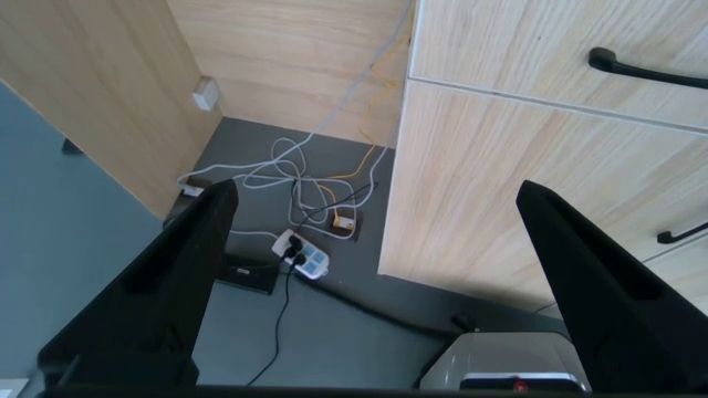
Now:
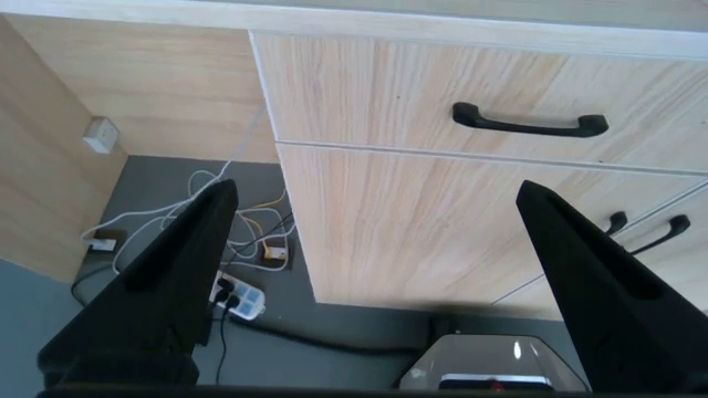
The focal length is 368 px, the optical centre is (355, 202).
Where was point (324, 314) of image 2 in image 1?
[383, 285]
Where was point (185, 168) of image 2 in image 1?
[270, 134]
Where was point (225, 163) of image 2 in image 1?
[308, 134]
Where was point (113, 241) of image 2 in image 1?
[202, 189]
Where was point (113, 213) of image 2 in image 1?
[205, 164]
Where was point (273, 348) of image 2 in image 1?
[332, 309]
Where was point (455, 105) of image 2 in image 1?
[592, 50]
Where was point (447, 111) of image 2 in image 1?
[583, 56]
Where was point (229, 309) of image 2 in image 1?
[295, 265]
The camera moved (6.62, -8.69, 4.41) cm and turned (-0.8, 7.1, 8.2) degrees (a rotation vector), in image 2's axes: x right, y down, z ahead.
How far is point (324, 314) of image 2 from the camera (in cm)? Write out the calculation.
In image 1: (383, 285)
Lens distortion: small
Without the rotation = (383, 285) rotated by (0.8, -7.1, -8.2) degrees = (349, 278)
Parallax in y = 278 - 314 = -36 px
Pixels from centre = 278 - 202 = 76 px
Depth = (focal length * move down - pixels from centre * move ahead) / parallax = (368 * (-8.69) - 76 * 4.41) / (-36) = (-3197.92 - 335.16) / (-36) = -3533.08 / (-36) = 98.1 cm
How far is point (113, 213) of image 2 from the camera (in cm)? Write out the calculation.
In image 1: (205, 164)
Lens distortion: small
Without the rotation = (205, 164) rotated by (0.8, -7.1, -8.2) degrees = (144, 183)
Parallax in x = 144 - 113 = 31 px
Pixels from centre = 144 - 355 = -211 px
Depth = (focal length * move right - pixels from centre * move ahead) / parallax = (368 * 6.62 - (-211) * 4.41) / 31 = (2436.16 - (-930.51)) / 31 = 3366.67 / 31 = 108.6 cm
